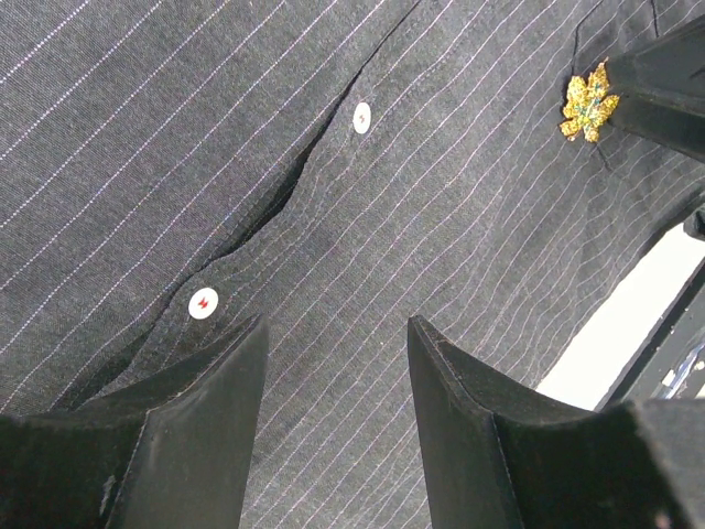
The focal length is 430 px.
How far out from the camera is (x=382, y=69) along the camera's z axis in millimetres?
169

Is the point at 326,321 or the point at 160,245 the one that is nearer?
the point at 160,245

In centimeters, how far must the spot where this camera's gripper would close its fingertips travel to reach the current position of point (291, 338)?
4.0

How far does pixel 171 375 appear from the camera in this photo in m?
0.09

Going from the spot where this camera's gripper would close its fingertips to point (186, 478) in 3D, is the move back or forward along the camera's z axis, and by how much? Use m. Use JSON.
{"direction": "back", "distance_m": 0.072}

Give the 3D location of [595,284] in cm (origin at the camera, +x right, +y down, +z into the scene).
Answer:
(16.1, 1.0, 28.8)

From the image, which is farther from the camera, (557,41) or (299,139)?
(557,41)

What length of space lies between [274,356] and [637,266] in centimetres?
28.3

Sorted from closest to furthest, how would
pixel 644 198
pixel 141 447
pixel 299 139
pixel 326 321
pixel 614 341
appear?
1. pixel 141 447
2. pixel 299 139
3. pixel 326 321
4. pixel 644 198
5. pixel 614 341

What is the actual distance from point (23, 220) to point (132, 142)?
1.52 inches

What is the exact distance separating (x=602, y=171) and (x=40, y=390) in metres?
0.30

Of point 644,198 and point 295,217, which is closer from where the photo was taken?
point 295,217

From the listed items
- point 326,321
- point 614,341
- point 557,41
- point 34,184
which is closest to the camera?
point 34,184

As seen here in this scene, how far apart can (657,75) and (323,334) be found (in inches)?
7.54

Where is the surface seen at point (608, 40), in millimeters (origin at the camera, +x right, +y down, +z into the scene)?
(137, -124, 231)

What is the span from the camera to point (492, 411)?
0.07 m

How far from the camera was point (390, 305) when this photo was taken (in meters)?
0.20

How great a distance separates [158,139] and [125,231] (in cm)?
3.1

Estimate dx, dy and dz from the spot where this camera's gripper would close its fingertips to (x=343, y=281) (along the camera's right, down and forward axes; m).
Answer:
(0.001, -0.014, 0.039)

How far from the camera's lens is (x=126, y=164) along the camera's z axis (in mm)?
134

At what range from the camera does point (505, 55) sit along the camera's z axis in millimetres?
199

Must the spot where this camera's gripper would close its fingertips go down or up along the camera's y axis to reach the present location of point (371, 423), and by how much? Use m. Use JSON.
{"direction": "down", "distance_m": 0.060}

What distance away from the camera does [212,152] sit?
0.14 metres

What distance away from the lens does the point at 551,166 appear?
0.778 feet

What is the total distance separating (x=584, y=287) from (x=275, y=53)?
24.2 centimetres

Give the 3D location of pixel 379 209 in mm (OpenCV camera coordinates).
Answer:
(10, -26, 188)

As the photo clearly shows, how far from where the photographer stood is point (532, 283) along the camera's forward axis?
0.840 ft
